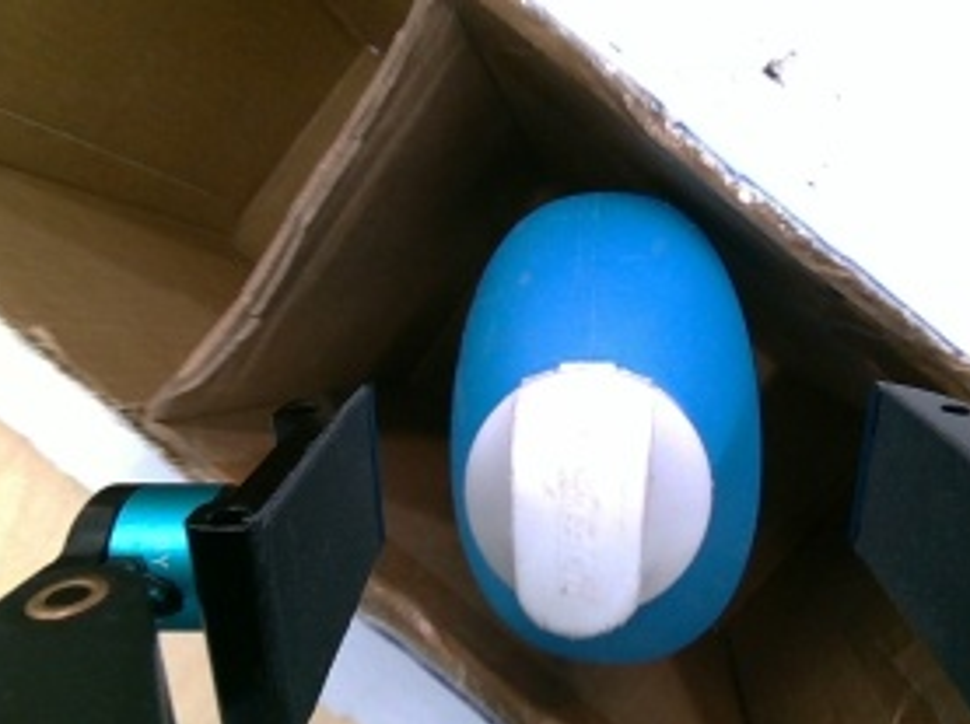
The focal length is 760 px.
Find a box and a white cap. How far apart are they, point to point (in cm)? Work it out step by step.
Box: at (222, 183), depth ≈ 27.7 cm
White cap: at (586, 463), depth ≈ 8.7 cm
Difference in the image plane ≈ 15.5 cm
Depth difference = 27.7 - 8.7 = 19.0 cm
Distance = √(difference in the image plane² + depth difference²) = √(15.5² + 19.0²) = 24.5 cm
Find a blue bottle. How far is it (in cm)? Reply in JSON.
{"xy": [607, 393], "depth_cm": 8.9}
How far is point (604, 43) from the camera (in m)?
0.279
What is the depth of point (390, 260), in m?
0.184
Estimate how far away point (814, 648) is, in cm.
21.3
